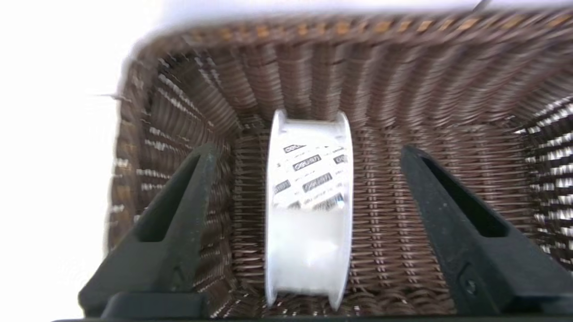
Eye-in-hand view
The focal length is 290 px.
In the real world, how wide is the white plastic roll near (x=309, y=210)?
3.8 centimetres
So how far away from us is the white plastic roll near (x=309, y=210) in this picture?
12.7 centimetres
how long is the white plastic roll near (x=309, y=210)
8.8 centimetres
